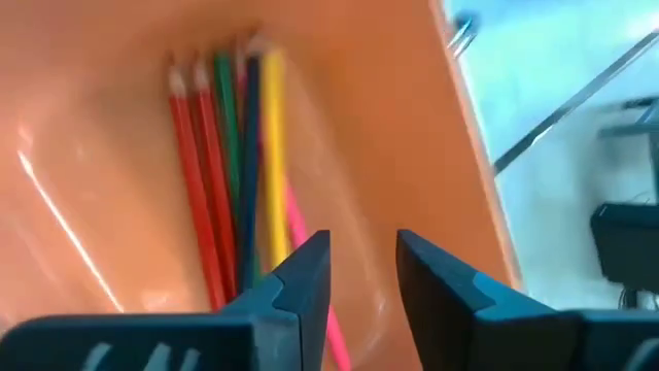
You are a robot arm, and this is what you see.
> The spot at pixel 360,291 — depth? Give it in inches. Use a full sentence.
The estimated depth of the spot at pixel 360,291 from the camera is 7.8in.
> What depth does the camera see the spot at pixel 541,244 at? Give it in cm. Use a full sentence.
In camera coordinates, the spot at pixel 541,244 has a depth of 158.4cm.
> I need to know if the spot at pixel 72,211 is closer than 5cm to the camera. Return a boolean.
False
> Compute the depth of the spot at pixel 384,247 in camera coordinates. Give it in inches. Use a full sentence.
The distance from the camera to the spot at pixel 384,247 is 7.7in.
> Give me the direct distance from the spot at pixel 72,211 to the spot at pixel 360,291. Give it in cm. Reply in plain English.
Straight-line distance, the spot at pixel 72,211 to the spot at pixel 360,291: 14.6cm.
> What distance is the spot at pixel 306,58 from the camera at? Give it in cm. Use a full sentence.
Along the camera's viewing axis, the spot at pixel 306,58 is 17.1cm out.
